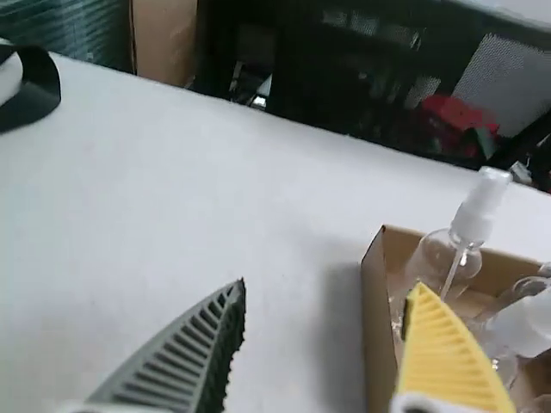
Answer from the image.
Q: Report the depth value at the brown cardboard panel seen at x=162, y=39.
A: Roughly 125.3 centimetres
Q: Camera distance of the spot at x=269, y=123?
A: Roughly 52.3 centimetres
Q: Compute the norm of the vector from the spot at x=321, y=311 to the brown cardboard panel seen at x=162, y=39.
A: Roughly 119.0 centimetres
